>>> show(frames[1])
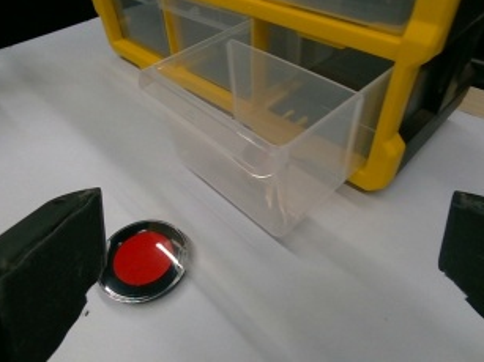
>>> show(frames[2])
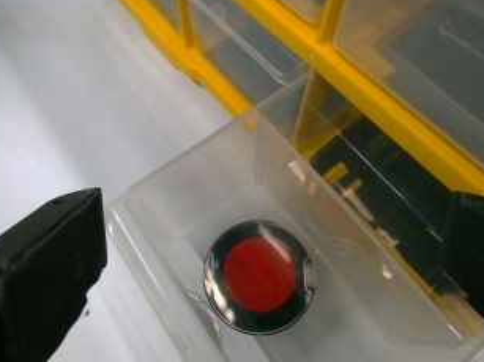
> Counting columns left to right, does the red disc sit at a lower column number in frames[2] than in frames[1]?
no
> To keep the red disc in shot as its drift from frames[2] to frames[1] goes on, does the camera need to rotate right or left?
left
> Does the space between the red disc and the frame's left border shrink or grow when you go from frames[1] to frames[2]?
grow
